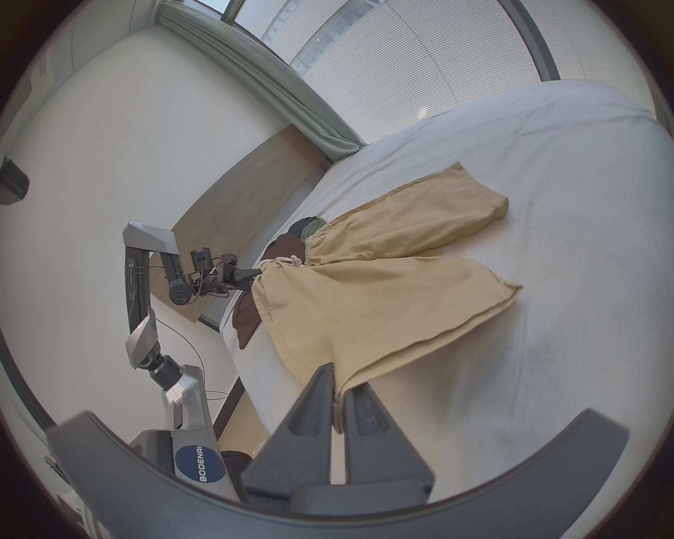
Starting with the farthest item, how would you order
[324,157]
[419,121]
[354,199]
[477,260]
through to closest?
1. [324,157]
2. [419,121]
3. [354,199]
4. [477,260]

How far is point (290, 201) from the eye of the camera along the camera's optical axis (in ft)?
3.839

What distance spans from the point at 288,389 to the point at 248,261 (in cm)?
86.9

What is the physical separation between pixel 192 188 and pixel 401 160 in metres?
1.087

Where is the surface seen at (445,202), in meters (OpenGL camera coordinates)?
(0.207, 0.127, -0.297)

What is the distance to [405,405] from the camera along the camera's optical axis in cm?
16.9

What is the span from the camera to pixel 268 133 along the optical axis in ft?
3.514

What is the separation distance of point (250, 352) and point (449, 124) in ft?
3.448

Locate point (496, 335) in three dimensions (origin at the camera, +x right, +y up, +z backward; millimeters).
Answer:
(173, -70, -148)

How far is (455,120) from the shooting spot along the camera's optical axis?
0.506 m

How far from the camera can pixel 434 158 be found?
0.431 meters

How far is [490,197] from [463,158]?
21.2 cm

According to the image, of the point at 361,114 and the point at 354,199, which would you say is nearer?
the point at 354,199

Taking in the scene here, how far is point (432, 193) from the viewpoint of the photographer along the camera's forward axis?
1.110 ft

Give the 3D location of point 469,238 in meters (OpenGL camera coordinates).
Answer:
(0.200, 0.048, -0.231)

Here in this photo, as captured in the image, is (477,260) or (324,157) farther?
(324,157)

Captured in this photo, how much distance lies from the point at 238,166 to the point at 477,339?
4.295 ft

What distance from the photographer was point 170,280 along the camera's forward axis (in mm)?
380

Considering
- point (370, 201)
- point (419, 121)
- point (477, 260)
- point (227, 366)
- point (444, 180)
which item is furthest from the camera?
point (227, 366)

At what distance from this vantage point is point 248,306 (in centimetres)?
57.8

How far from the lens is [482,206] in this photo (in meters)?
0.224

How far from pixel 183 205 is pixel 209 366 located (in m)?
0.959

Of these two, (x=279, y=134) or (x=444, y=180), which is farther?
(x=279, y=134)
